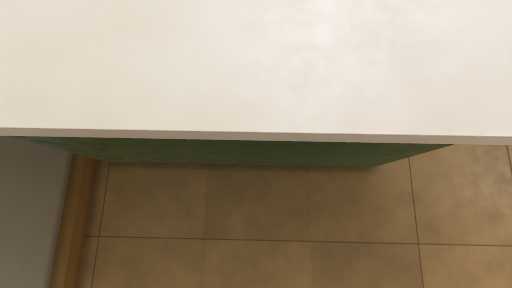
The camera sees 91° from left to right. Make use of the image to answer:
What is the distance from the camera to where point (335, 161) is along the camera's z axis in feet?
3.453

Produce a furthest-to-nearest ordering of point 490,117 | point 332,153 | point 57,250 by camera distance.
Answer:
point 57,250 → point 332,153 → point 490,117

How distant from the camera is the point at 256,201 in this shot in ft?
3.835

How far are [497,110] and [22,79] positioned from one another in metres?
0.708

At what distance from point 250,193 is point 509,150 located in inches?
49.81

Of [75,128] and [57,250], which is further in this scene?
[57,250]

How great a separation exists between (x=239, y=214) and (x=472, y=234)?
105.3cm

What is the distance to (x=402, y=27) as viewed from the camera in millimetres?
397

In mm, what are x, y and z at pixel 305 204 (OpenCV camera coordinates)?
(229, 280, 1164)

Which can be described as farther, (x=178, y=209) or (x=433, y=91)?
(x=178, y=209)

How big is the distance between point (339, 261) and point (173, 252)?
73.8 cm

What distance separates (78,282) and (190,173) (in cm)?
66.4

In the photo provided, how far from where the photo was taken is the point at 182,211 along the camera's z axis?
3.810 feet

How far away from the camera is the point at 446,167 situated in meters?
1.197

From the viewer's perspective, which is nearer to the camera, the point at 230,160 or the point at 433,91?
the point at 433,91

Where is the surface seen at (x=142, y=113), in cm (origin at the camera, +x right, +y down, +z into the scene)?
(-16.6, -4.5, 36.9)

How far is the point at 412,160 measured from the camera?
120.6 centimetres

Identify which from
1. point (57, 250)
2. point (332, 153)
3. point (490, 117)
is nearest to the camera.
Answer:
point (490, 117)

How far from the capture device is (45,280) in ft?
3.280

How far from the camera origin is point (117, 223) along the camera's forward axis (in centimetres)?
115.2

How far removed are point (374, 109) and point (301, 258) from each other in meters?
0.932

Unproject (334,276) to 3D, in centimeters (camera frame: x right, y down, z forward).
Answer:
(34.2, 57.8, 109.7)

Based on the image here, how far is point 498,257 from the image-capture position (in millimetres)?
1109
